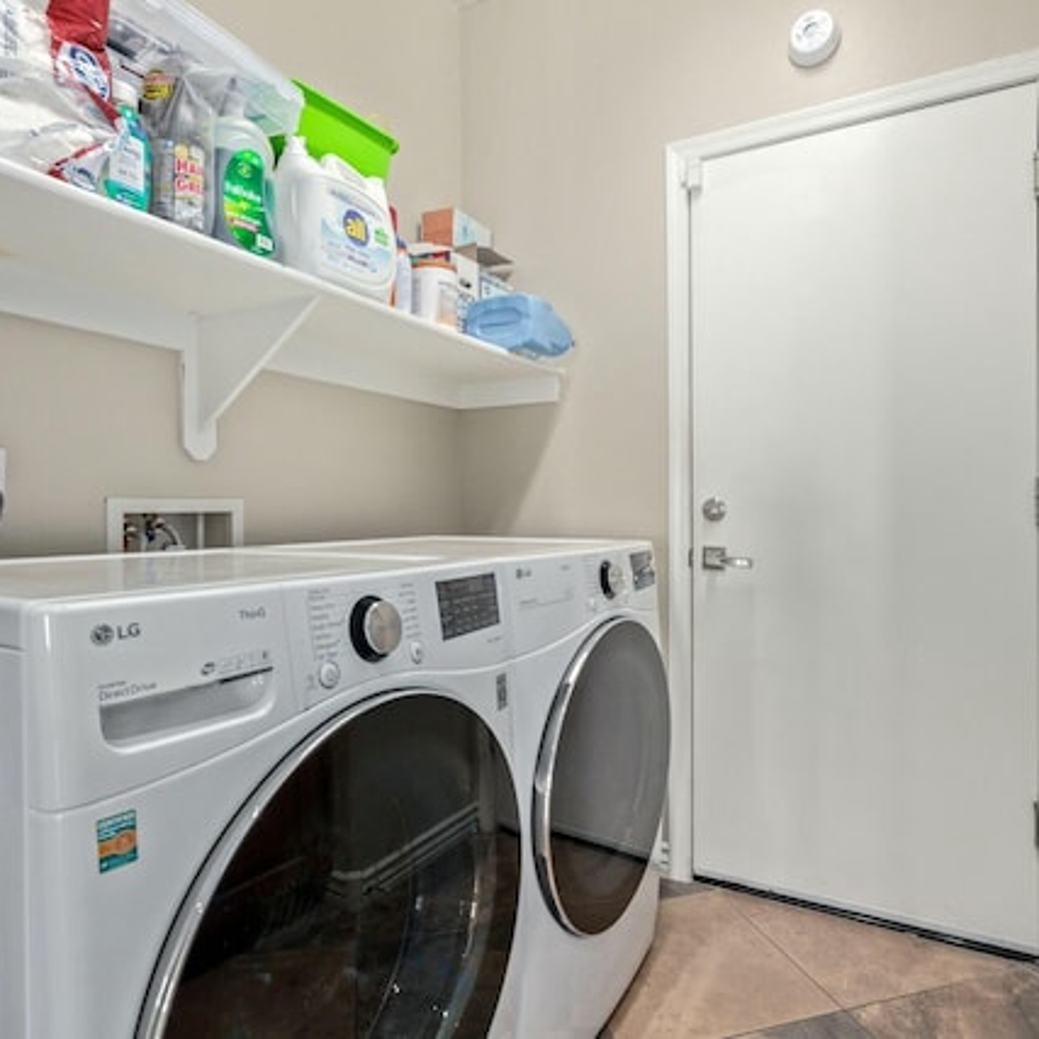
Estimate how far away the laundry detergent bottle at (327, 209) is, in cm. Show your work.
Edges: (287, 138), (389, 304)
Actual span ≈ 35.6 cm
Span in the image = √((389 − 287)² + (304 − 138)²) = 195 px
Focal length ≈ 750 px
Distance from the camera = focal length × actual span / span in the image = 750 × 35.6 / 195 = 136.9 cm
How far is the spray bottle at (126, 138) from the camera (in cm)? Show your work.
Edges: (136, 89), (123, 204)
Actual span ≈ 16.9 cm
Span in the image = √((136 − 123)² + (204 − 89)²) = 116 px
Distance from the camera = focal length × actual span / span in the image = 750 × 16.9 / 116 = 109.3 cm
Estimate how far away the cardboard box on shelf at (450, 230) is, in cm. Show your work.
Edges: (418, 231), (492, 232)
Actual span ≈ 20.5 cm
Span in the image = √((492 − 418)² + (232 − 231)²) = 74 px
Distance from the camera = focal length × actual span / span in the image = 750 × 20.5 / 74 = 207.8 cm
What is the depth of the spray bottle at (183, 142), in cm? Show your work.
Edges: (177, 74), (186, 228)
Actual span ≈ 24.4 cm
Span in the image = √((186 − 177)² + (228 − 74)²) = 154 px
Distance from the camera = focal length × actual span / span in the image = 750 × 24.4 / 154 = 118.8 cm
